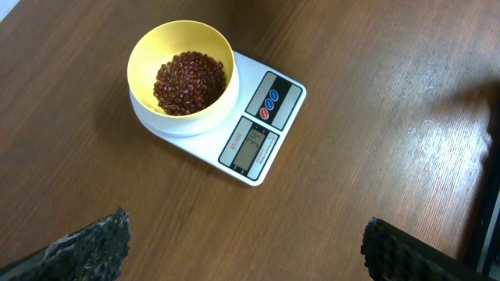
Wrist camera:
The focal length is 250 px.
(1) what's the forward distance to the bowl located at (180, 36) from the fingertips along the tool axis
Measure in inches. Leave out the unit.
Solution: 10.4
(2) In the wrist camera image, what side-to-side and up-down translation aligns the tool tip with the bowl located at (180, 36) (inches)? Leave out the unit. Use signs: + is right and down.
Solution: [-3.4, -2.0]
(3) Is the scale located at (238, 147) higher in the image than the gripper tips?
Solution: yes
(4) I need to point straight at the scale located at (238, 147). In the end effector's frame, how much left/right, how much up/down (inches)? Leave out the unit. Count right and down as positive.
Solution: [-0.6, 3.0]
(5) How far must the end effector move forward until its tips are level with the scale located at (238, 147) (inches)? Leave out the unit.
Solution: 8.5
